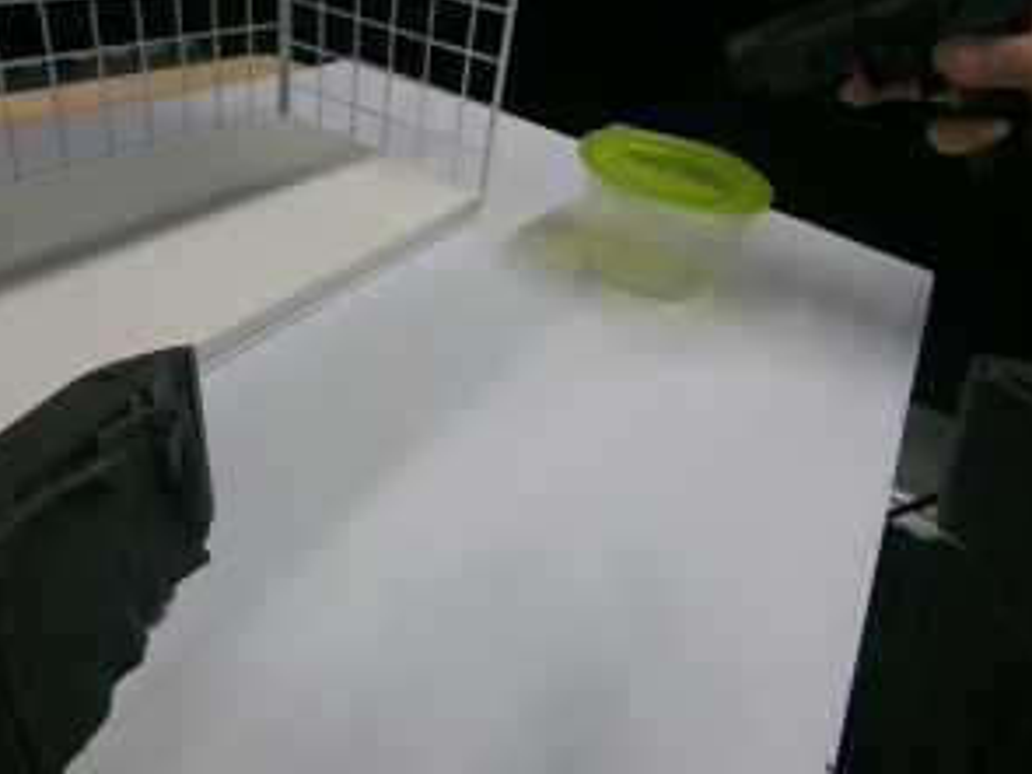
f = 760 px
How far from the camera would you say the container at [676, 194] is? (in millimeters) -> ~374 millimeters
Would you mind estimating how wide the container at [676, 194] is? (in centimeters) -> ~8.2 centimeters
